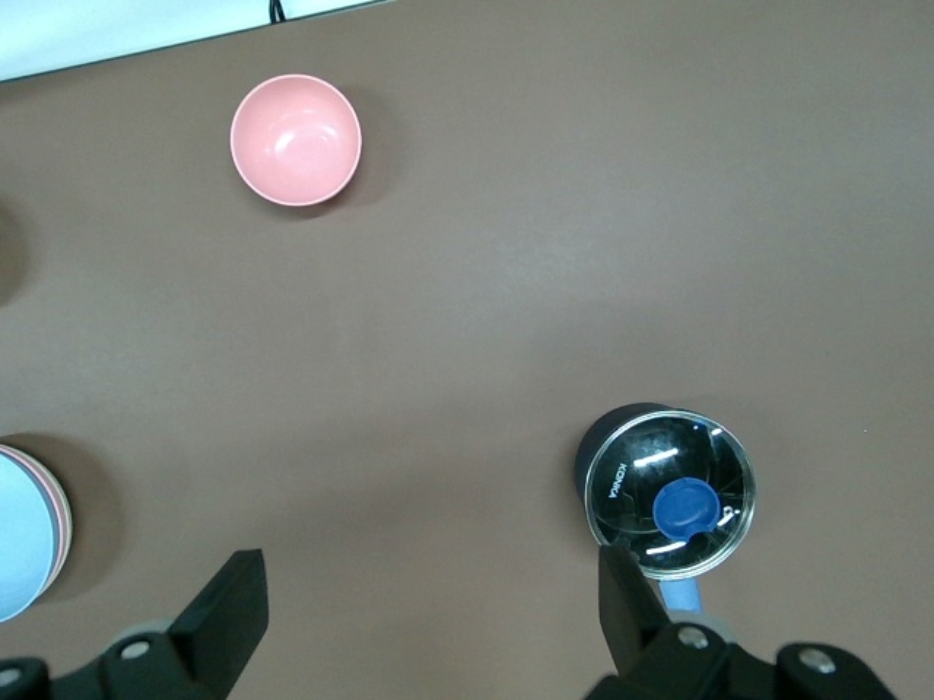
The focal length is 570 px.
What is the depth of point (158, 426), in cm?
65.4
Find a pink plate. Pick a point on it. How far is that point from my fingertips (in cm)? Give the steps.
Where the fingertips would meet: at (433, 557), depth ≈ 16.4 cm
Pink plate: at (296, 137), depth ≈ 62.5 cm
Forward = object depth − fingertip depth = 62.5 − 16.4 = 46.1 cm
Right of the fingertips ≈ -18.2 cm
Down from the fingertips ≈ -29.9 cm
Total distance = √(forward² + right² + down²) = √(46.1² + (-18.2)² + (-29.9)²) = 57.9 cm
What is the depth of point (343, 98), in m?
0.60
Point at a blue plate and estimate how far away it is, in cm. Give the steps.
Position in the image: (26, 518)
Edges: (28, 473), (28, 605)
Apparent size = 605 − 473 = 132 px
Physical size ≈ 13.9 cm
Depth = focal length × physical size ÷ apparent size = 570 × 13.9 ÷ 132 = 60.0 cm
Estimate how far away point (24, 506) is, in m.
0.62
